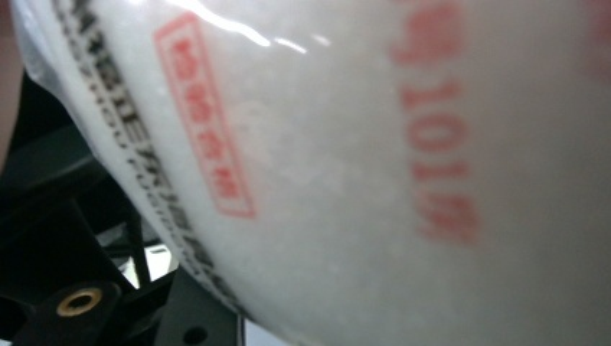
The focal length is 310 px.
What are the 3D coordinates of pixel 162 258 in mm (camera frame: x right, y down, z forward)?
(-492, 297, 1075)

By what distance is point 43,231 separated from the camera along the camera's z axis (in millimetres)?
234

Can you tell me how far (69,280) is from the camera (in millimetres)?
268

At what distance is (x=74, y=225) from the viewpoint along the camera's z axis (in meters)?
0.26

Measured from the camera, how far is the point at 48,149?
23.0 cm

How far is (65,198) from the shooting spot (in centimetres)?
21.0

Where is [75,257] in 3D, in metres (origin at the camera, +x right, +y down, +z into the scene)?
(-0.196, 0.073, 0.266)

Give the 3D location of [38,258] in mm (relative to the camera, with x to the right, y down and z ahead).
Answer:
(-204, 66, 238)

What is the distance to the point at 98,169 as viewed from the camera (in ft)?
0.70

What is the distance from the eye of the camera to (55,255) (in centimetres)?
24.8

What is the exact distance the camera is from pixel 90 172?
8.23 inches

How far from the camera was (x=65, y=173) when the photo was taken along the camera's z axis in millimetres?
202
